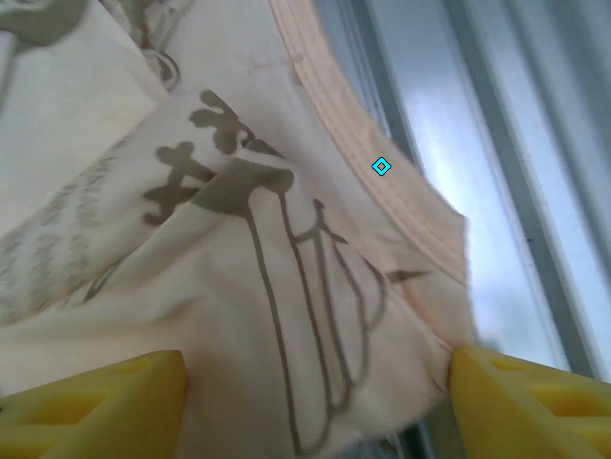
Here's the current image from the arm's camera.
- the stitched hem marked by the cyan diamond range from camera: 106 millimeters
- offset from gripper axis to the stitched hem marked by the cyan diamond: Right 18 millimeters; up 42 millimeters
